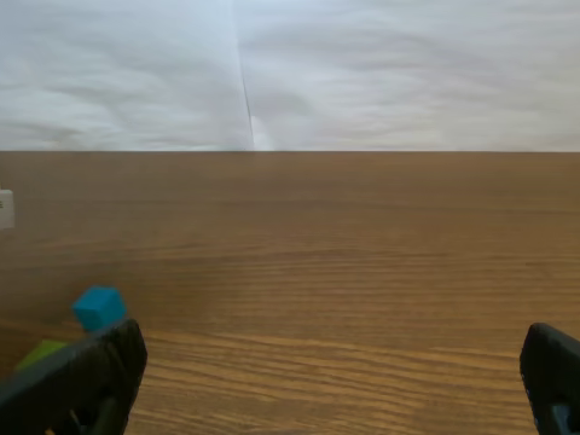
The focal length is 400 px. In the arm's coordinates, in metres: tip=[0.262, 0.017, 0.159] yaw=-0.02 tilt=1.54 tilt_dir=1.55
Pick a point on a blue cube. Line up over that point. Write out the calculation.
Blue cube: pixel (99, 307)
Spot straight below the gripper: below the image
Error right in the image ≈ -0.208 m
Error up in the image ≈ 0.176 m
Image right, in the arm's axes = (cos(yaw), sin(yaw)) = (cos(-0.02), sin(-0.02)) = (1.000, -0.020)
Image up, in the arm's axes = (-sin(yaw), cos(yaw)) = (0.020, 1.000)
Move = error right × image right + error up × image up = -0.208 × (1.000, -0.020) + 0.176 × (0.020, 1.000) = (-0.204, 0.180) m
Target = tip + move = (0.262, 0.017) + (-0.204, 0.180) = (0.058, 0.197) m
Length of the move = √((-0.204)² + 0.180²) = 0.272 m
Lined up before the move (within 0.02 m)? 0.272 ≥ 0.02, so no
